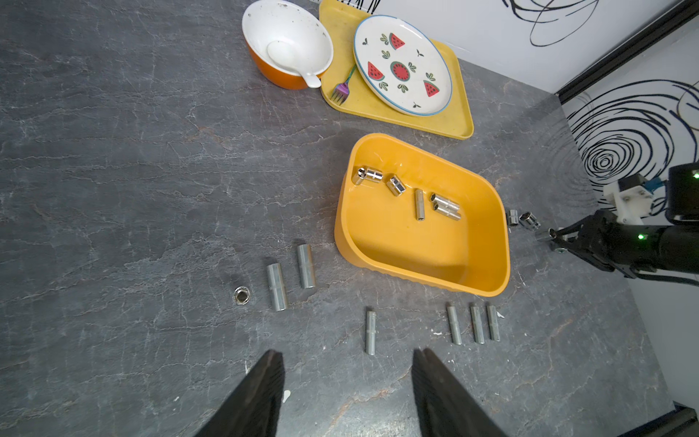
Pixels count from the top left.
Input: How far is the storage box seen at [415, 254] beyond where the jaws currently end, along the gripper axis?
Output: 23.4 centimeters forward.
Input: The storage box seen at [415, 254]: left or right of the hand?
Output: I'm going with right.
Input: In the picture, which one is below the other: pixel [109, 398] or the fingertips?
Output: Pixel [109, 398] appears below the fingertips in the picture.
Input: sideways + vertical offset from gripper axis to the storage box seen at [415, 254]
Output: You'd move 10.0 centimeters right and 11.2 centimeters down.
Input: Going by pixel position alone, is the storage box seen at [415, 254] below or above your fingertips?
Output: The storage box seen at [415, 254] appears above the fingertips in the camera image.
